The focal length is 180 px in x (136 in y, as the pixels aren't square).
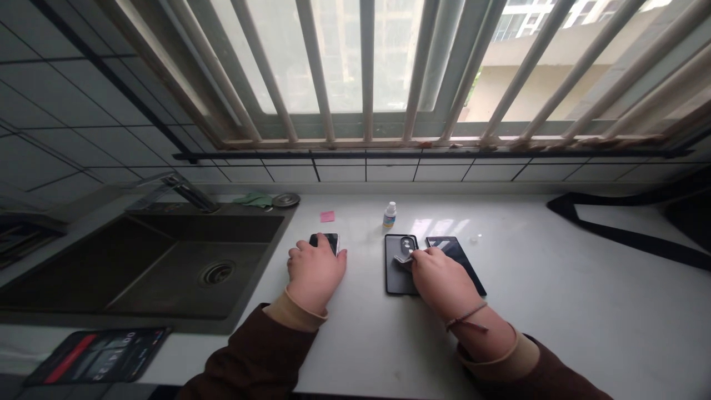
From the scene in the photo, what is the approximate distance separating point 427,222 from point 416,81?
16.84 inches

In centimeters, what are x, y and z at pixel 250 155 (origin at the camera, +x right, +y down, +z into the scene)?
(-31.5, -17.2, 50.7)

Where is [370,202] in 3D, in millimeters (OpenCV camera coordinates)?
(32, 6, 571)

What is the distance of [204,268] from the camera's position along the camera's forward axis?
0.602 m

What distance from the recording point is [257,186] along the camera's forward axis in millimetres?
599

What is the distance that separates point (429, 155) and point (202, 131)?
23.29 inches

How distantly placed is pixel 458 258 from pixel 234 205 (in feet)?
2.193

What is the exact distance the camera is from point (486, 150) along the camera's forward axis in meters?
0.464

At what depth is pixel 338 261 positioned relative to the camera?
35.4 cm

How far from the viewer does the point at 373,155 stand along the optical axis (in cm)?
49.0

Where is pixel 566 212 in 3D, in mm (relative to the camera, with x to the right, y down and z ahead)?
(583, 44, 505)

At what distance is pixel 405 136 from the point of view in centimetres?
45.9

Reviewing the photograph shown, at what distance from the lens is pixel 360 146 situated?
47.7 cm

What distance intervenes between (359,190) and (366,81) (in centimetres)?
35.4

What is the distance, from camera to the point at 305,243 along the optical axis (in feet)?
1.225

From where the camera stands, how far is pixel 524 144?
0.446 meters

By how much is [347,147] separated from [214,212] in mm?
494

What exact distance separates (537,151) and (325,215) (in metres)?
0.616
